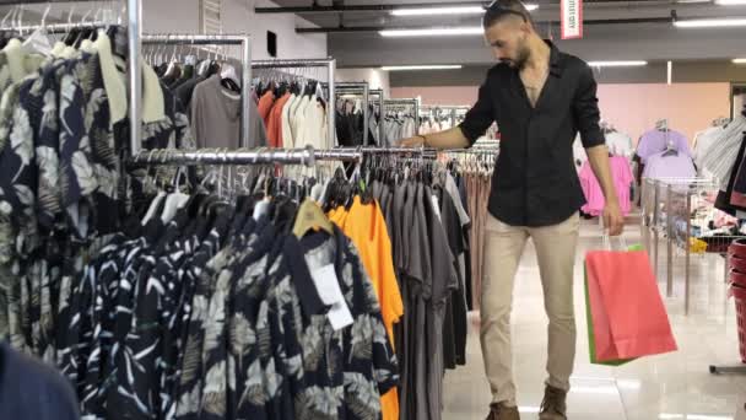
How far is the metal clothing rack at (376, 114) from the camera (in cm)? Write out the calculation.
Edge pixels: (376, 88), (378, 147)
True span ≈ 36.8 cm
Span in pixels = sqrt((378 - 376)^2 + (147 - 88)^2) = 59 px
Focal length ≈ 830 px
Depth = focal length * true span / span in pixels = 830 * 36.8 / 59 = 517.7 cm
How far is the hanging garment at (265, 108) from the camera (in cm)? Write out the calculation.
Edge pixels: (272, 90), (261, 118)
True span ≈ 16.9 cm
Span in pixels = sqrt((272 - 261)^2 + (118 - 90)^2) = 30 px
Depth = focal length * true span / span in pixels = 830 * 16.9 / 30 = 467.6 cm
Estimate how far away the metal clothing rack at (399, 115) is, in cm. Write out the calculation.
Edge pixels: (403, 98), (403, 137)
True span ≈ 28.2 cm
Span in pixels = 137 - 98 = 39 px
Depth = focal length * true span / span in pixels = 830 * 28.2 / 39 = 600.2 cm
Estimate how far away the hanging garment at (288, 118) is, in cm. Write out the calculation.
Edge pixels: (291, 93), (286, 148)
True span ≈ 30.2 cm
Span in pixels = sqrt((291 - 286)^2 + (148 - 93)^2) = 55 px
Depth = focal length * true span / span in pixels = 830 * 30.2 / 55 = 455.7 cm
